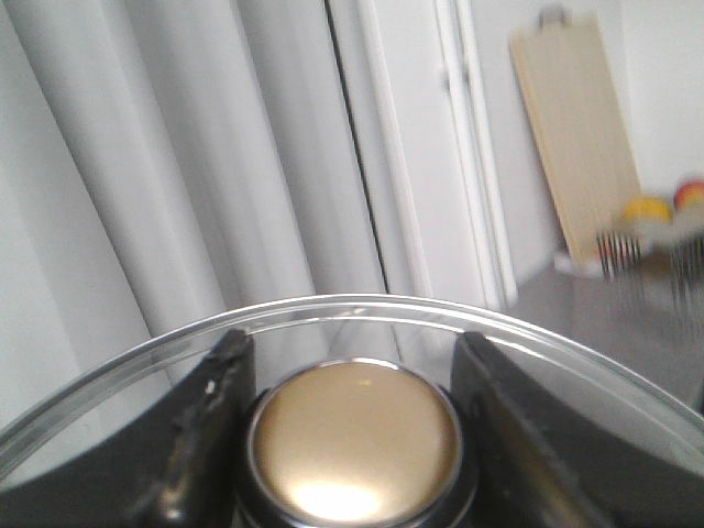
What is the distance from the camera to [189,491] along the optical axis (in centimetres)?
5.8

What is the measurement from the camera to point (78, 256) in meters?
0.47

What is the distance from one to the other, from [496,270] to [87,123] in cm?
63.7

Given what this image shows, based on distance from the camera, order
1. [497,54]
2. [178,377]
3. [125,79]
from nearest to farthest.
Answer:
[178,377]
[125,79]
[497,54]

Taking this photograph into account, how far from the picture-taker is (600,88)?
3.465 ft

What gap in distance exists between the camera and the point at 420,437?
72 millimetres

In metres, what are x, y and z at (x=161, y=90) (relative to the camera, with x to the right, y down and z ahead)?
(-0.195, -0.154, 0.556)

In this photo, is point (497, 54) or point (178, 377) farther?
point (497, 54)

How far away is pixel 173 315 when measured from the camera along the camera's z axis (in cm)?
54.6

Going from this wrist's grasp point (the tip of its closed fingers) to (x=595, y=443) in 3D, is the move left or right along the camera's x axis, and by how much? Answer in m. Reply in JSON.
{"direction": "right", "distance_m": 0.028}

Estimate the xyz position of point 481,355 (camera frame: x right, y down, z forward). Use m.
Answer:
(0.021, 0.018, 0.088)

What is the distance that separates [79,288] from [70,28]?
22.1 centimetres

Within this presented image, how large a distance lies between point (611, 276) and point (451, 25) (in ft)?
1.53

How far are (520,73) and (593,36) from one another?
0.25m

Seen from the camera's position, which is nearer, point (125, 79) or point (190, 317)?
point (125, 79)

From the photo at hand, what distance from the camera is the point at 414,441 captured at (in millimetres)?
70

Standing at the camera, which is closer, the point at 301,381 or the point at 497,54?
the point at 301,381

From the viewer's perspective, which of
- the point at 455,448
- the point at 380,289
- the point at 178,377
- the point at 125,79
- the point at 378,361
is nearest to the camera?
the point at 455,448

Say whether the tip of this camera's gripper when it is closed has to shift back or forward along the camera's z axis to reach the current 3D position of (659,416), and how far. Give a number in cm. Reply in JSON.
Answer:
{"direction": "forward", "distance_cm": 3.9}

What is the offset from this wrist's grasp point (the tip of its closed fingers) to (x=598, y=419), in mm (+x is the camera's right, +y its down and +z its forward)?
(73, 19, 44)

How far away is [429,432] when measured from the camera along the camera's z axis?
7.3 cm

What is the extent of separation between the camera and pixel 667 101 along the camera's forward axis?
1.10m

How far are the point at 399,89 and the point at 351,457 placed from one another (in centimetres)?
72.4

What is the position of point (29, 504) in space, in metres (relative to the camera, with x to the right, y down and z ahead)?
(-0.031, 0.025, 0.052)

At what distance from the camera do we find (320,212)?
71.2 cm

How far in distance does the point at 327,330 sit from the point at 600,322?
2.116 feet

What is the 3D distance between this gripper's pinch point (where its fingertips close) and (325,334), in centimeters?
8.3
